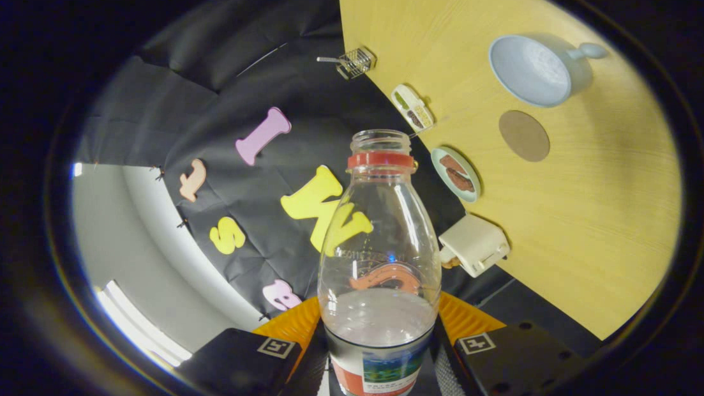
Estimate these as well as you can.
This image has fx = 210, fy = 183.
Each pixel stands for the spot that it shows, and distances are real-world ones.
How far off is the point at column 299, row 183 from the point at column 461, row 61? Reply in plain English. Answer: Around 73.7 cm, point to point.
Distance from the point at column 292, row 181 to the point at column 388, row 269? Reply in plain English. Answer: ~79.5 cm
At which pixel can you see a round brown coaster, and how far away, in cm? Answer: column 524, row 135, 19.7 cm
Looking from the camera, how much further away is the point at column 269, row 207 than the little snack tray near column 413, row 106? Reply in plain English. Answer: Close to 38.9 cm.
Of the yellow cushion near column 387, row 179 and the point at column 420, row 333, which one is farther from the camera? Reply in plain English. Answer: I don't see the yellow cushion anywhere in the frame.
